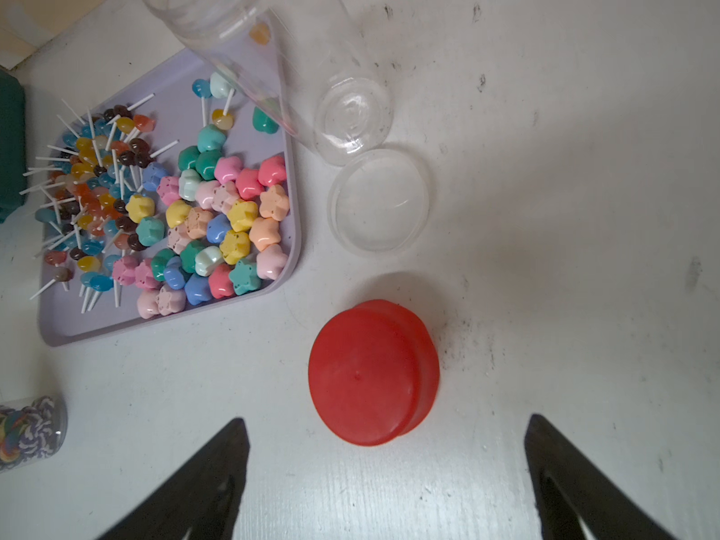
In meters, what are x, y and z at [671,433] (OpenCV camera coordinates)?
(0.138, 0.067, 0.126)

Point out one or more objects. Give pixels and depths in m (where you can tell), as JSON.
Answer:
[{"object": "clear lid", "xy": [379, 200]}, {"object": "red lid", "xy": [372, 371], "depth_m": 0.155}, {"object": "lilac tray", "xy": [93, 323], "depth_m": 0.302}]

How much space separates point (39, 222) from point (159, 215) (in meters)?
0.213

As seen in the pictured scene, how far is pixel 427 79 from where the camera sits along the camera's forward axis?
194 mm

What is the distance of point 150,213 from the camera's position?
282 mm

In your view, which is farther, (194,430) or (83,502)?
(83,502)

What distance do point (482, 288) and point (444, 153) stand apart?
0.265 feet

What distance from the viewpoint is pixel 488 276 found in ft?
0.540

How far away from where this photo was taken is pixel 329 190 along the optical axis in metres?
0.215

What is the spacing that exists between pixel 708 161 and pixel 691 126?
1.8 cm

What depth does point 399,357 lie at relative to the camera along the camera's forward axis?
0.492 ft

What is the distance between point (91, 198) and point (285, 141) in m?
0.233

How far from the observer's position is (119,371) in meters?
0.283

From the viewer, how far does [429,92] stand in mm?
193

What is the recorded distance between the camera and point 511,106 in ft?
0.557

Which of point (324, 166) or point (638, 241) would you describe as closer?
point (638, 241)

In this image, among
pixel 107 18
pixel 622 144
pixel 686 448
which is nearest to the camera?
pixel 686 448

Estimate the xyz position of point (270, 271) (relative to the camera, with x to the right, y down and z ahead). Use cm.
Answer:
(-6.1, 0.1, 21.3)
